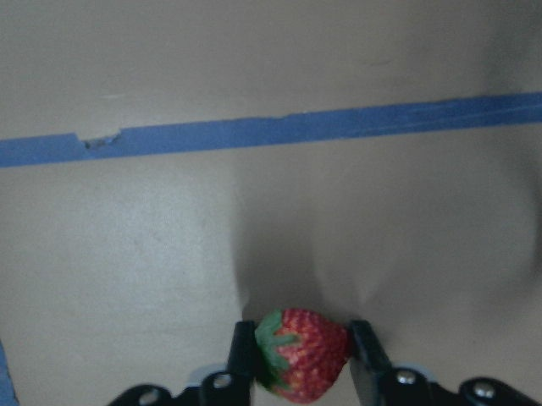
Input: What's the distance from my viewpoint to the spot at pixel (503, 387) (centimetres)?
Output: 10.4 centimetres
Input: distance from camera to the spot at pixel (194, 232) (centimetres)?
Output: 14.5 centimetres
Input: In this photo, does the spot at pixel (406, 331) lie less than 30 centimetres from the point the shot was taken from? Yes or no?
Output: yes
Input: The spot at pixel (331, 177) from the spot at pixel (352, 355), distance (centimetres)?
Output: 6.8 centimetres
